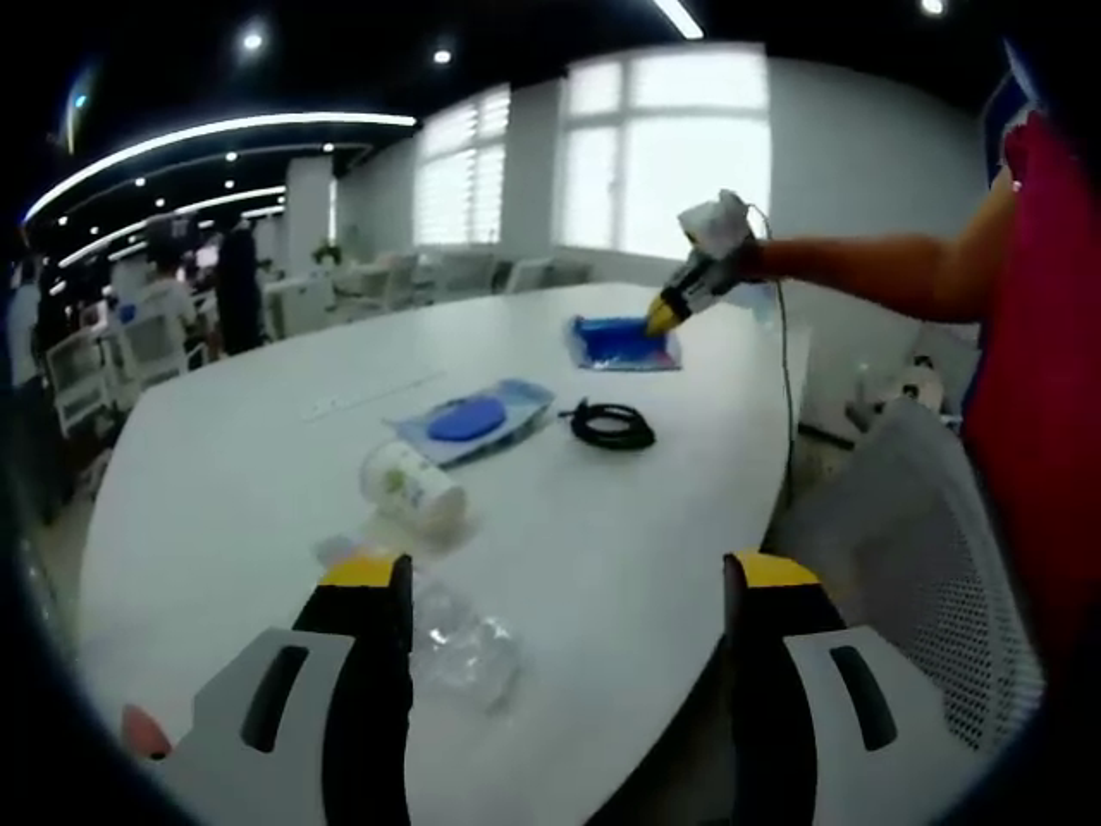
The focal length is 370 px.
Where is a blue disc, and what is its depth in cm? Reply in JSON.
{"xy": [472, 417], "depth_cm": 46.3}
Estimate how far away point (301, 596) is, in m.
0.204
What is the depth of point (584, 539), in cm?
30.6
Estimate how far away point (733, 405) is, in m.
0.582
